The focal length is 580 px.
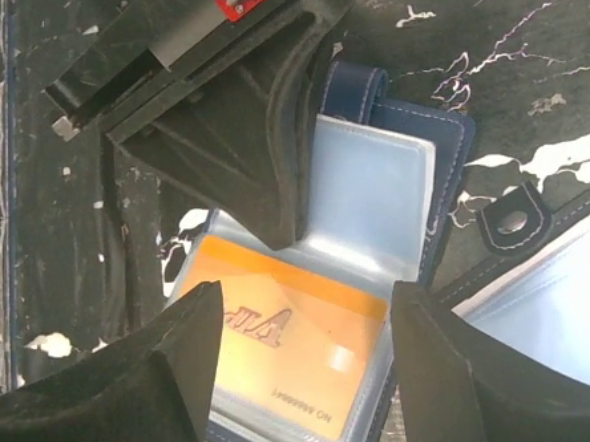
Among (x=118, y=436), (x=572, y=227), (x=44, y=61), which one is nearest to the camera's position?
(x=118, y=436)

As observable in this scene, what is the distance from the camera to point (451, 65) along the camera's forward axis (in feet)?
0.741

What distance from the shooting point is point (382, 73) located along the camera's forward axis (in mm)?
229

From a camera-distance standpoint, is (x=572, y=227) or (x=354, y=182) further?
(x=354, y=182)

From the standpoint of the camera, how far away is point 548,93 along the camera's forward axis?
21.0 cm

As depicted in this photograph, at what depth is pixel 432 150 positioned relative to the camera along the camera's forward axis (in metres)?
0.208

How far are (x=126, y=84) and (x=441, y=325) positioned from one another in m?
0.122

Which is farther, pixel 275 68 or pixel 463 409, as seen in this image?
pixel 275 68

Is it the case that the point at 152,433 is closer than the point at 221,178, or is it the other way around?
the point at 152,433

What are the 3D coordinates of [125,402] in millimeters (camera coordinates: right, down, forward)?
(-22, 23, 74)

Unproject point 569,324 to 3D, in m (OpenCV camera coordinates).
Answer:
(0.093, 0.035, 0.191)

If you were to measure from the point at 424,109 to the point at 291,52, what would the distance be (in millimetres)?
91

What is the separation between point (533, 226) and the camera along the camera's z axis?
0.677 feet

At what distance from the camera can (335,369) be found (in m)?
0.211

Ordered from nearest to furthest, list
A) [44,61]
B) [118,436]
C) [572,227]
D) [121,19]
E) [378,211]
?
[118,436], [121,19], [572,227], [378,211], [44,61]

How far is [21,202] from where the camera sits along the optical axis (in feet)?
1.046

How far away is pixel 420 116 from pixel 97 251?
0.573 feet

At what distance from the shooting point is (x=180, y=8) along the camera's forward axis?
0.142 m

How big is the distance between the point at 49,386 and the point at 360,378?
14.2 centimetres

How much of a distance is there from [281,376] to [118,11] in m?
0.137

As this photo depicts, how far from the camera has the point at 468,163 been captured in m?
0.219

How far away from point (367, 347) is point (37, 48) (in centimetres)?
25.2

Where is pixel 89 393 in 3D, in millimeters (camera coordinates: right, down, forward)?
(-27, 23, 77)
